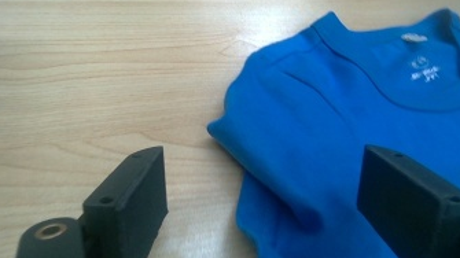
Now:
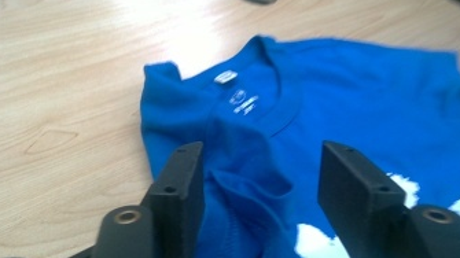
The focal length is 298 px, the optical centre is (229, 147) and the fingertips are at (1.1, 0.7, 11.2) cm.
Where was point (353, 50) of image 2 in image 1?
out of view
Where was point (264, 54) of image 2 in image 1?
[447, 30]
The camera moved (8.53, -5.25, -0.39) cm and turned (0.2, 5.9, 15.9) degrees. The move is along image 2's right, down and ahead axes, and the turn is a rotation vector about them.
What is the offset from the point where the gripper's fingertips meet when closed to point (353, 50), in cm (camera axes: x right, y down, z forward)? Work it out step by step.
Same point in image 1: out of view, so can't triangulate
Depth by eye ≈ 27.4 cm
Right of the camera = (x − centre x) × depth ÷ focal length = (353 − 229) × 27.4 ÷ 298 = 11.4 cm
Down from the camera = (y − centre y) × depth ÷ focal length = (50 − 147) × 27.4 ÷ 298 = -8.9 cm
From the fingertips = (right, down, depth) − fingertips = (11.4, -8.9, 27.4) − (1.1, 0.7, 11.2) = (10.3, -9.6, 16.2) cm
Would closing now pinch that exact spot? no
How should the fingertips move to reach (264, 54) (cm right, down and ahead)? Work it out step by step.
Same point in image 1: (447, 30)
Lens distortion: small
Without the rotation = (447, 30) rotated by (-0.2, -5.9, -15.9) degrees = (366, -10)
Disparity in x = 366 − 264 = 102 px
Pixels from centre = 366 − 229 = 137 px
Depth = (focal length × move right − pixels from centre × move ahead) ÷ disparity = (298 × 8.53 − 137 × (-0.39)) ÷ 102 = (2541.94 − (-53.43)) ÷ 102 = 2595.37 ÷ 102 = 25.4 cm
Right of the camera = (x − centre x) × depth ÷ focal length = (264 − 229) × 25.4 ÷ 298 = 3.0 cm
Down from the camera = (y − centre y) × depth ÷ focal length = (54 − 147) × 25.4 ÷ 298 = -7.9 cm
From the fingertips = (right, down, depth) − fingertips = (3.0, -7.9, 25.4) − (1.1, 0.7, 11.2) = (1.9, -8.6, 14.2) cm
Would closing now pinch that exact spot? no
